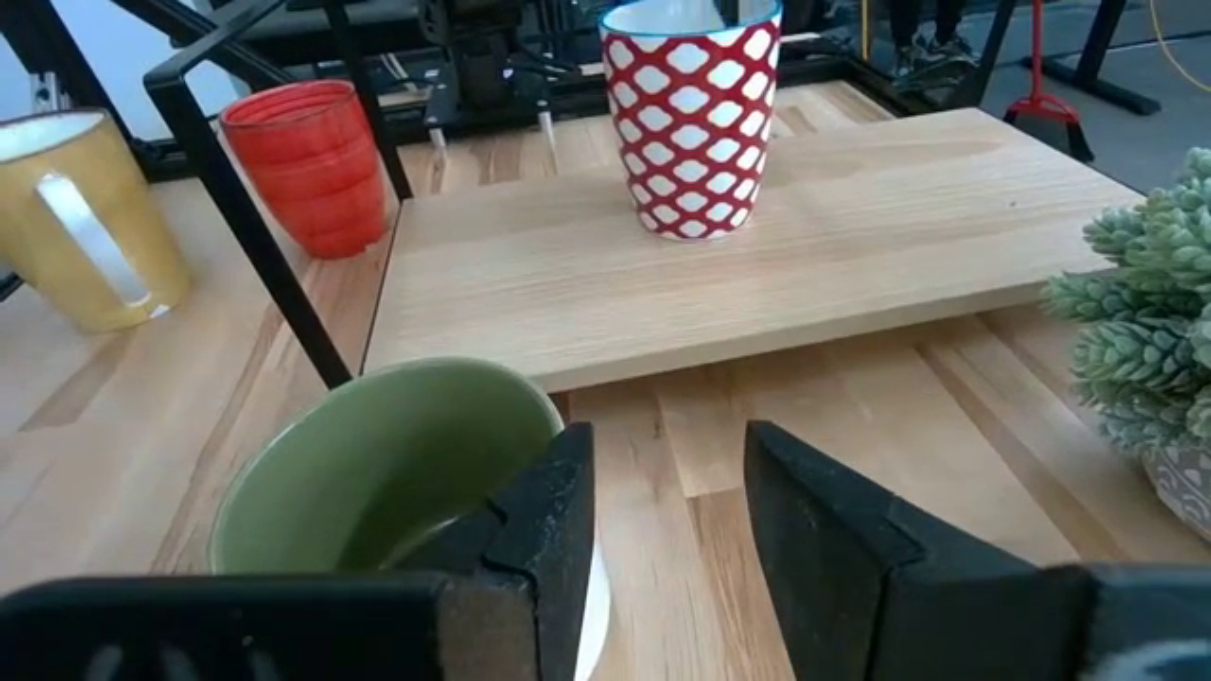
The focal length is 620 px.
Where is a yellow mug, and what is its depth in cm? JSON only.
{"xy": [89, 248], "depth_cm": 34.2}
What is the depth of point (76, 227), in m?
0.33
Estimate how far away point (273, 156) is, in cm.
38.5
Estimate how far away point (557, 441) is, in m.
0.10
